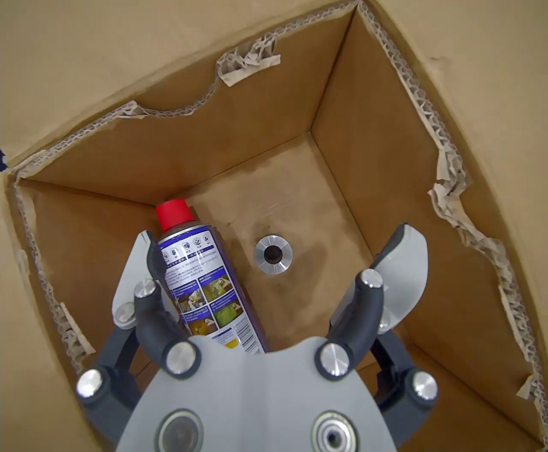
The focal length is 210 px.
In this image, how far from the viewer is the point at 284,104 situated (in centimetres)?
16.9

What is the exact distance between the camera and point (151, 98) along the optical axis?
4.32 inches

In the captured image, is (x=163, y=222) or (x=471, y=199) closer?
(x=471, y=199)

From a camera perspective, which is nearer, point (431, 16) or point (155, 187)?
point (431, 16)

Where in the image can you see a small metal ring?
[273,254]

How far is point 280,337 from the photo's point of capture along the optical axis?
0.24 meters

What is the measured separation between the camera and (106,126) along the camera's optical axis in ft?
0.36

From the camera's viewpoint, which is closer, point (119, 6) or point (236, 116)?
point (119, 6)

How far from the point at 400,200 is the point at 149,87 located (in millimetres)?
176

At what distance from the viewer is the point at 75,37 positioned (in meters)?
0.09

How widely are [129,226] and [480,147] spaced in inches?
10.22

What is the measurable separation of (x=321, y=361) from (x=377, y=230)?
18.0 centimetres

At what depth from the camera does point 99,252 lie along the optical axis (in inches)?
5.79

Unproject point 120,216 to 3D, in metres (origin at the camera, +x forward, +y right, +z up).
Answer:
(0.187, -0.136, 0.001)

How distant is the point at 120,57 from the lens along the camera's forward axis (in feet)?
0.32

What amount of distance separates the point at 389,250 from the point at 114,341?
0.387 feet

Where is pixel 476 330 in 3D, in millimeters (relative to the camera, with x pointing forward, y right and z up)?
(123, 142, -77)

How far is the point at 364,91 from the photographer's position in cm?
13.2
